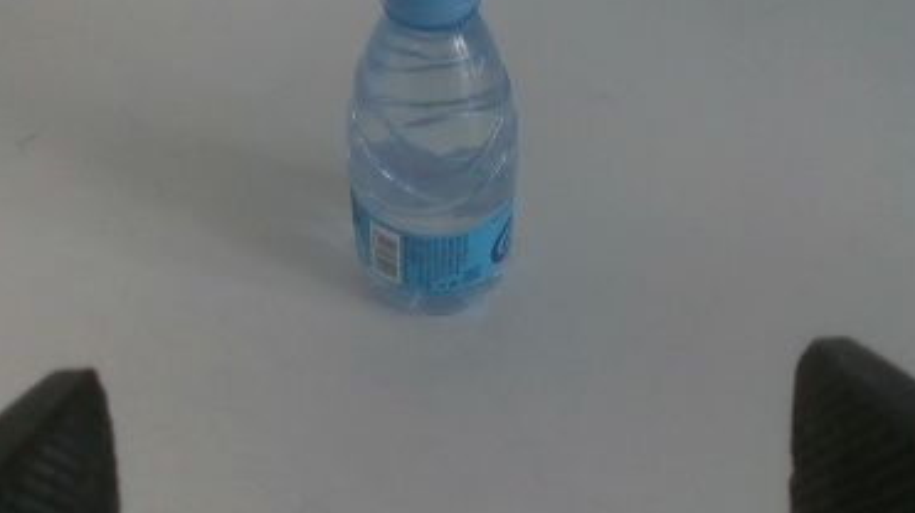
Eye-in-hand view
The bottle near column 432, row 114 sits 26.7 centimeters from the gripper's fingertips.
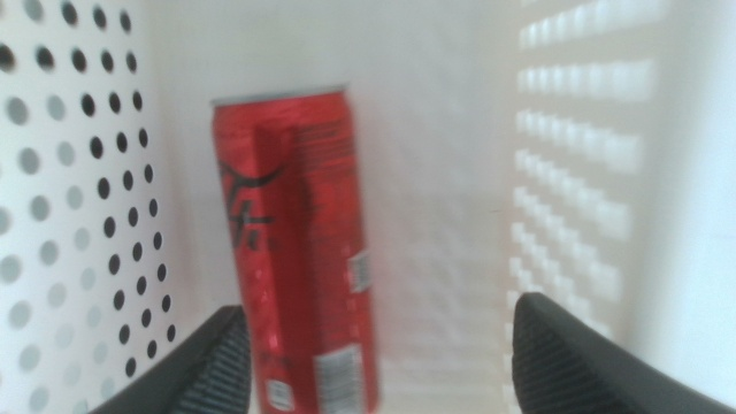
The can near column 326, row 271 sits 7.5 centimeters from the gripper's fingertips.
